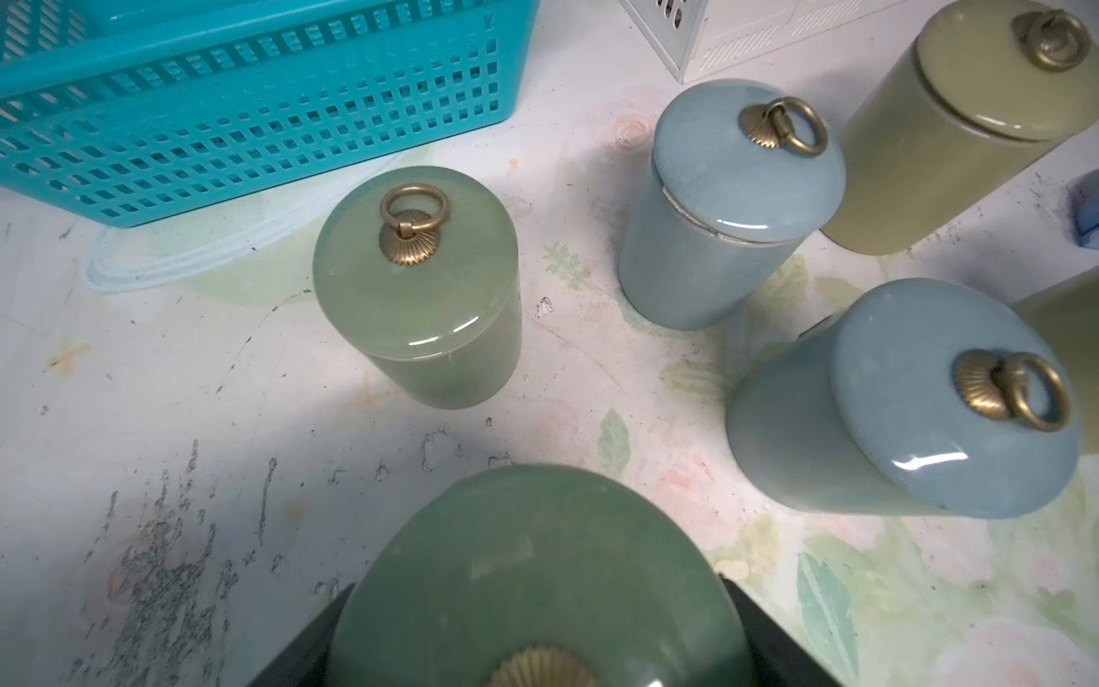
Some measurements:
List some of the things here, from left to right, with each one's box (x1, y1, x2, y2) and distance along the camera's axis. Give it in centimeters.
teal plastic basket: [0, 0, 538, 227]; 18.0 cm
olive ceramic canister: [313, 167, 521, 409]; 13.5 cm
blue ceramic canister: [618, 80, 845, 330]; 14.5 cm
white plastic basket: [620, 0, 903, 83]; 25.8 cm
olive ceramic canister: [727, 279, 1081, 519]; 12.2 cm

